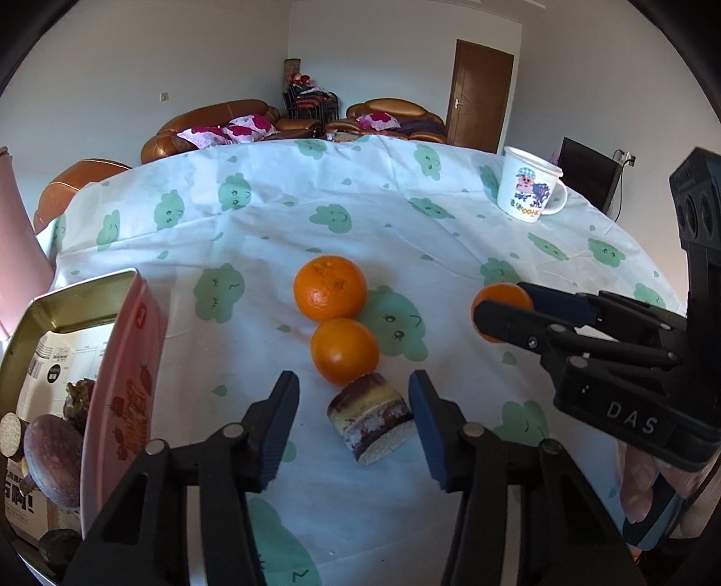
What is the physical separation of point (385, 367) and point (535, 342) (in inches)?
3.38

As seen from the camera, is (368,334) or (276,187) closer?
(368,334)

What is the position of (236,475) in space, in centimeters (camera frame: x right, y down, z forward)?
(-3.1, 4.4, 5.9)

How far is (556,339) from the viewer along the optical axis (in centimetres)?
8.5

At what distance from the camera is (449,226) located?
0.288m

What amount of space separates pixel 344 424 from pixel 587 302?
0.147m

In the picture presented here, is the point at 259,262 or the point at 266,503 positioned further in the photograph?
the point at 259,262

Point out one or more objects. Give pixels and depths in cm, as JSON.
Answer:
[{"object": "tablecloth", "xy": [405, 235], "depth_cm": 26.6}]

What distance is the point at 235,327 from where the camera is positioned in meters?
0.167

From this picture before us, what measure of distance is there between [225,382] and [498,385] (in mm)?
163

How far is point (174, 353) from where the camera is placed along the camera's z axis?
15.1cm

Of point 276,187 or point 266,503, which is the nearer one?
point 266,503

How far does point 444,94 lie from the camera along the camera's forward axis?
2.998m

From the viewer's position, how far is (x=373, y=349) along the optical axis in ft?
0.453

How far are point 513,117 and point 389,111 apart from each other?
1.893m

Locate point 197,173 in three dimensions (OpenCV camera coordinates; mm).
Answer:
(-207, -179, 292)

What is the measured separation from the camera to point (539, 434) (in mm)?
124

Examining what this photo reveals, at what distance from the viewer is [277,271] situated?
8.29 inches
